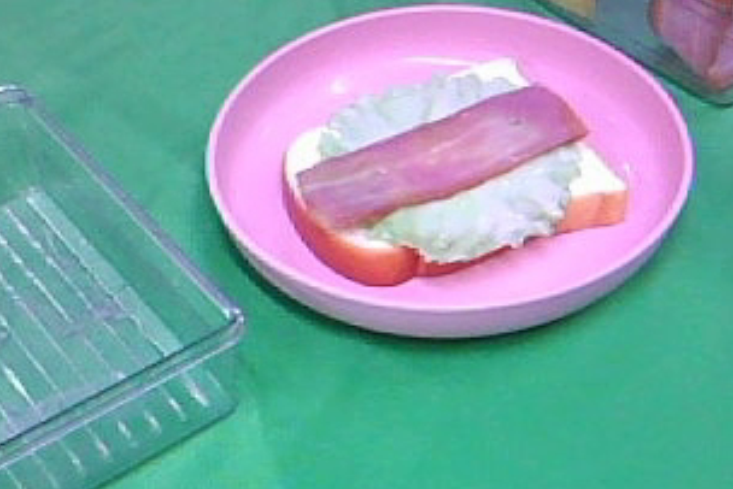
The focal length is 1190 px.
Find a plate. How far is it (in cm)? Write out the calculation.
Pixel: (529, 285)
Endpoints: (208, 171), (690, 171)
Size in pixels = 690 − 208 = 482 px
Physical size ≈ 20.7 cm
Distance from the camera = focal length × physical size / size in pixels = 1190 × 20.7 / 482 = 51.1 cm
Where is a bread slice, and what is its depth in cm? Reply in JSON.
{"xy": [362, 256], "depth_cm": 49.7}
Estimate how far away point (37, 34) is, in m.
0.645
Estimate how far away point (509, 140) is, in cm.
51.8
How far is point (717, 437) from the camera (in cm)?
45.2
